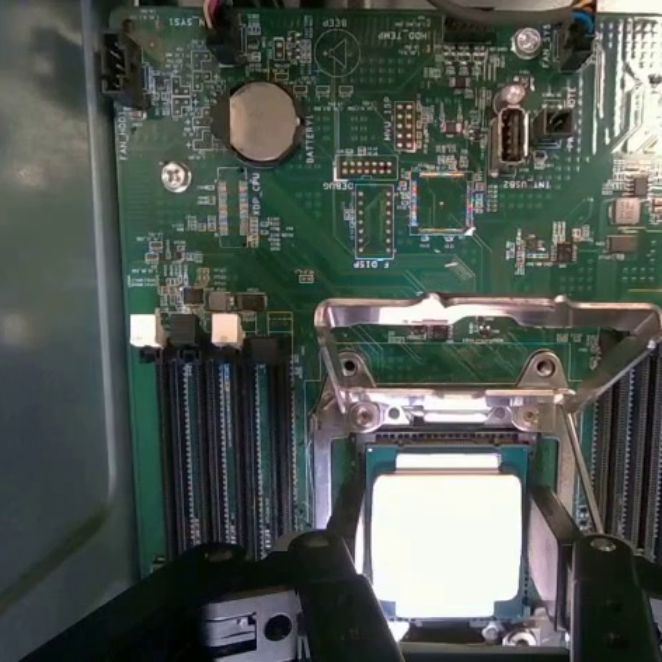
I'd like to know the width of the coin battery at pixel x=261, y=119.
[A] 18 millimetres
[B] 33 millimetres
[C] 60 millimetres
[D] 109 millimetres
[A]
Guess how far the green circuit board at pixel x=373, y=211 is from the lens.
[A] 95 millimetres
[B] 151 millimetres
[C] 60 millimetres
[B]
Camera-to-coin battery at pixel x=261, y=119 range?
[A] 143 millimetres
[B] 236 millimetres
[A]
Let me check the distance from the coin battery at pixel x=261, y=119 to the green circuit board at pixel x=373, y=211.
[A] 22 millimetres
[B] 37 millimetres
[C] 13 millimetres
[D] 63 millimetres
[B]
